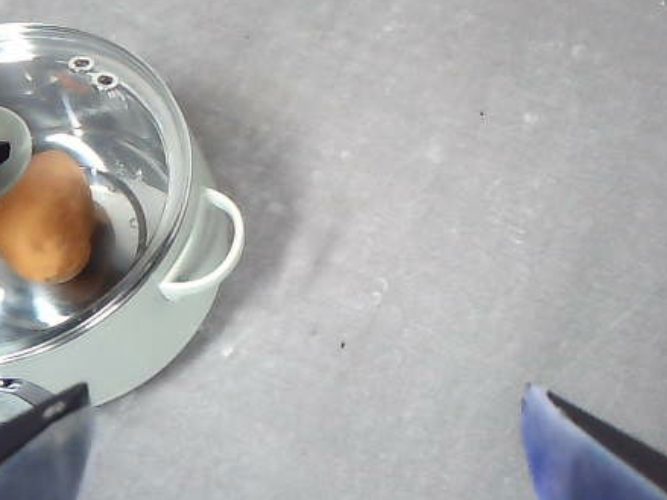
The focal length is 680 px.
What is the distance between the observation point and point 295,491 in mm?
465

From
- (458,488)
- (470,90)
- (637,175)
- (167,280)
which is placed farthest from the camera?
(470,90)

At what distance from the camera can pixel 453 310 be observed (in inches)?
20.38

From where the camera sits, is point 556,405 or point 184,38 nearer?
point 556,405

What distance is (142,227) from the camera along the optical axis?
0.507 meters

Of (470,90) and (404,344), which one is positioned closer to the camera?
(404,344)

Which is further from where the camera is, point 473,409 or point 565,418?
point 473,409

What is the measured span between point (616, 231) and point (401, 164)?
0.174 meters

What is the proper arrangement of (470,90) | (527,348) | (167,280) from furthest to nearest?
(470,90)
(527,348)
(167,280)

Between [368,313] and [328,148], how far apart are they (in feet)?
0.496

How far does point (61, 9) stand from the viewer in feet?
2.128

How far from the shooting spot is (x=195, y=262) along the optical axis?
0.420m

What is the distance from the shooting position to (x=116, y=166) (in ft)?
1.698

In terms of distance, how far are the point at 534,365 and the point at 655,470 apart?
0.419 metres

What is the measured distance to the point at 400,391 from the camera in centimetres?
49.3

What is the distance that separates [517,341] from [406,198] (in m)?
0.142

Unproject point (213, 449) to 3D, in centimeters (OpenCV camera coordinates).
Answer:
(-8.5, 14.1, 47.8)

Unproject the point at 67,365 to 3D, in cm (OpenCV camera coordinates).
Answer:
(-15.6, 6.8, 39.7)

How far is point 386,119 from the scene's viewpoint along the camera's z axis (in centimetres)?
59.0

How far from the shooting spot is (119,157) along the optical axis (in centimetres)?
51.2

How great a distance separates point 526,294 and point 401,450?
0.152 meters

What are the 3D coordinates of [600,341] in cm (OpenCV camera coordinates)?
(19.4, 6.6, 50.5)

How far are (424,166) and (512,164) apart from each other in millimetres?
71
